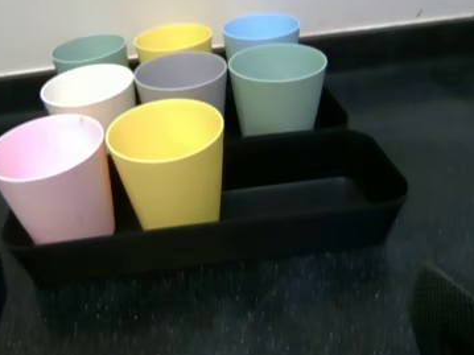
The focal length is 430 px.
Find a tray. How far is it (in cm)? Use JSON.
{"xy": [316, 186], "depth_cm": 33.2}
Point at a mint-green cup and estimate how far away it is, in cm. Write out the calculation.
Pixel: (277, 114)
Opposite edges: (234, 92), (323, 83)
Span in pixels = √((323 − 234)² + (92 − 83)²) = 89 px
Physical span ≈ 6.7 cm
Distance from the camera = focal length × physical span ÷ span in pixels = 430 × 6.7 ÷ 89 = 32.4 cm
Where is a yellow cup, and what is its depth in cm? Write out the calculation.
Pixel: (165, 135)
Opposite edges: (161, 101), (176, 224)
Span in pixels = √((176 − 161)² + (224 − 101)²) = 124 px
Physical span ≈ 8.5 cm
Distance from the camera = focal length × physical span ÷ span in pixels = 430 × 8.5 ÷ 124 = 29.5 cm
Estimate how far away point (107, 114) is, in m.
0.328
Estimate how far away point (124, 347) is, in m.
0.243
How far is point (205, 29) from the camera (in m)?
0.431
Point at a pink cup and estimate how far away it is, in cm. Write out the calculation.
Pixel: (45, 162)
Opposite edges: (40, 118), (56, 240)
Span in pixels = √((56 − 40)² + (240 − 118)²) = 123 px
Physical span ≈ 8.1 cm
Distance from the camera = focal length × physical span ÷ span in pixels = 430 × 8.1 ÷ 123 = 28.3 cm
